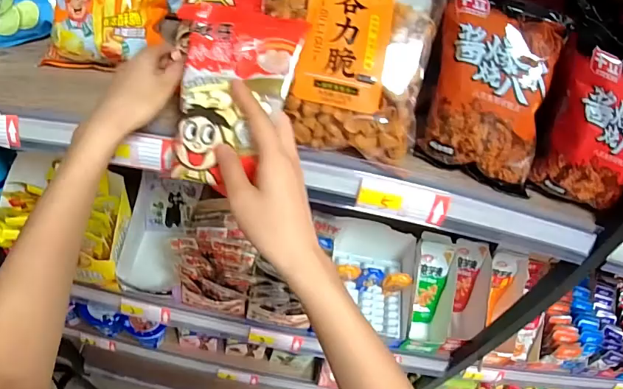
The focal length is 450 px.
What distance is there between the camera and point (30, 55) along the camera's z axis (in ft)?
1.617

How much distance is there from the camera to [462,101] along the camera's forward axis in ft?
1.362

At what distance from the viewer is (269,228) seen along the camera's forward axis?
0.328 metres

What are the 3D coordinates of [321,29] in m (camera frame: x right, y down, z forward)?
(0.014, -0.147, 0.386)

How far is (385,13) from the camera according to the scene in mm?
387

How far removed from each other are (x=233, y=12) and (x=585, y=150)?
1.216 ft

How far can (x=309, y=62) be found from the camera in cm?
38.8

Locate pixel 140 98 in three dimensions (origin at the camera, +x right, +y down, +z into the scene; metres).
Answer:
(-0.138, -0.082, 0.348)

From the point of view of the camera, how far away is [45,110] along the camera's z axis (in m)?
0.420

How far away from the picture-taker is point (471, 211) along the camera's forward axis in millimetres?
455

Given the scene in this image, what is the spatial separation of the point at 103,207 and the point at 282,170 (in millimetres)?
420

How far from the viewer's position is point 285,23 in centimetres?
39.5

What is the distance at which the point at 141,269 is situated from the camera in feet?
2.586

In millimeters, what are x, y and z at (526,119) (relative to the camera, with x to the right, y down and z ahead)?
(216, -76, 409)
